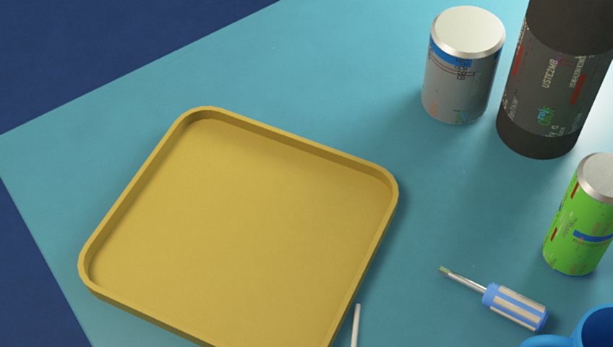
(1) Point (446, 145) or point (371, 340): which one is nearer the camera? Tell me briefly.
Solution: Point (371, 340).
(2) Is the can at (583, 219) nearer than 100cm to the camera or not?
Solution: Yes.
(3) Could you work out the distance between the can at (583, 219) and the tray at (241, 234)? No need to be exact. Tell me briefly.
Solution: Approximately 32cm.
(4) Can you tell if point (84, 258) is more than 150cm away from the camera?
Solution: No.
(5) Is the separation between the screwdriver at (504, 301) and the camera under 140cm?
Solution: Yes.
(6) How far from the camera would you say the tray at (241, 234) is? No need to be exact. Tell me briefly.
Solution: It's about 74cm away.
